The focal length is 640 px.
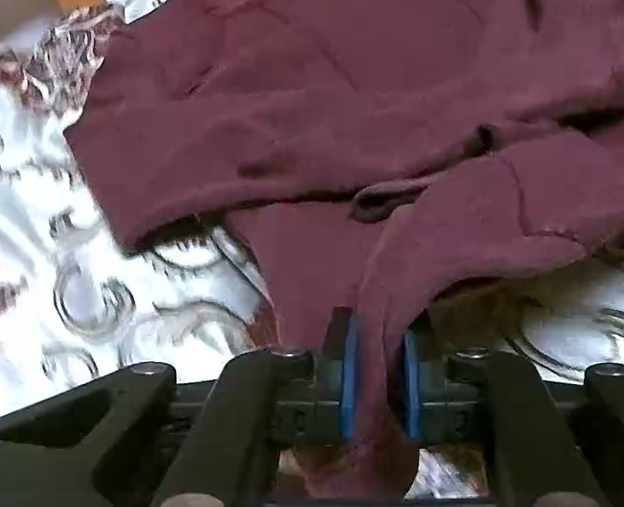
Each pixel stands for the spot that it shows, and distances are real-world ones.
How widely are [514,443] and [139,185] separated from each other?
347 millimetres

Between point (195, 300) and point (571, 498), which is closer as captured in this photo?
point (571, 498)

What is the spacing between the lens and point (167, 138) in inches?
15.40

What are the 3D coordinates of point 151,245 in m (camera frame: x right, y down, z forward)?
(-0.098, -0.004, 0.382)

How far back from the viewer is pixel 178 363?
328 millimetres

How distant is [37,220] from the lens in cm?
42.0

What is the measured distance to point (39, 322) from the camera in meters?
0.361

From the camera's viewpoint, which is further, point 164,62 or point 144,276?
point 164,62

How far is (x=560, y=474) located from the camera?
0.067 m

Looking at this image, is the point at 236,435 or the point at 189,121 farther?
the point at 189,121

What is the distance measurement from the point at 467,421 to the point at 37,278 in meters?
0.351

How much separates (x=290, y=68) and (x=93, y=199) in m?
0.159

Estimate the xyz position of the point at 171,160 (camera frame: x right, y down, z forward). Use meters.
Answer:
(-0.086, -0.055, 0.379)

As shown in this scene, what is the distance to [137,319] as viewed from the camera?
1.155ft

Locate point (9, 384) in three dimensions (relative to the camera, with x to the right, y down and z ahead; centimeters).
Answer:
(-17.0, 7.7, 32.7)

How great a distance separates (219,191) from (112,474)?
274 mm

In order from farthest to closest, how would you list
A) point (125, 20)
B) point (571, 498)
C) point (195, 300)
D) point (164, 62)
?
1. point (125, 20)
2. point (164, 62)
3. point (195, 300)
4. point (571, 498)

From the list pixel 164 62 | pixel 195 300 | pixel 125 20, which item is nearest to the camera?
pixel 195 300

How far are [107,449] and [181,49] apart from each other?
16.46 inches

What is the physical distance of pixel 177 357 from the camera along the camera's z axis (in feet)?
1.082

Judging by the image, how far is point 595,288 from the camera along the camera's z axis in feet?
0.908

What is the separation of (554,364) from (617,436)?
0.628 feet

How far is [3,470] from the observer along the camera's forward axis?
0.069 m
